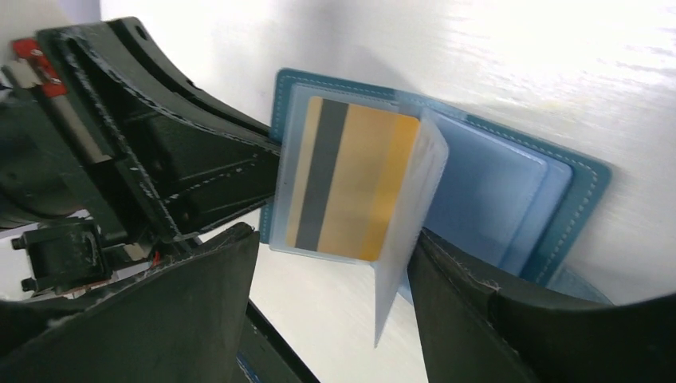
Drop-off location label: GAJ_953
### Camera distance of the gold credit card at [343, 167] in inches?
5.9

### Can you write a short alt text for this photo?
A gripper at an open blue card holder with a gold striped card inside.

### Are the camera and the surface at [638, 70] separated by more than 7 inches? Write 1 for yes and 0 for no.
0

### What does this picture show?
Black gripper fingers are at a blue stitched card holder with clear plastic sleeves, one of which holds a gold card with a dark stripe, on a pale surface.

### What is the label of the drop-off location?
GAJ_953

